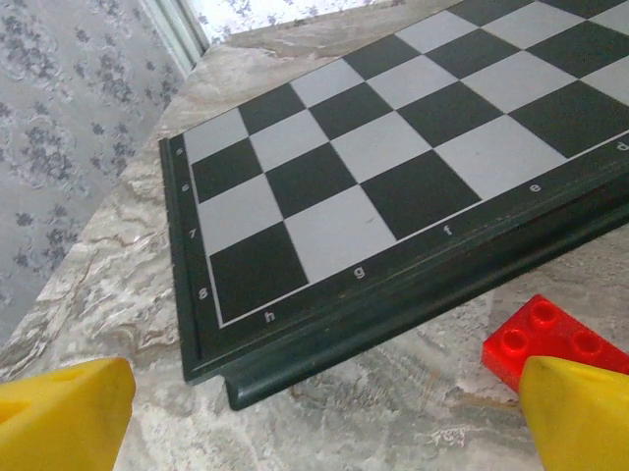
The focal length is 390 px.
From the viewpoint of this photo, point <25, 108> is 31.7cm away.
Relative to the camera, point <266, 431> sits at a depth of 16.7cm.
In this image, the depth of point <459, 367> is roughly 16.0cm.
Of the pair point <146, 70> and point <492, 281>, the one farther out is point <146, 70>.
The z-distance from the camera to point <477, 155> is 17.4cm.
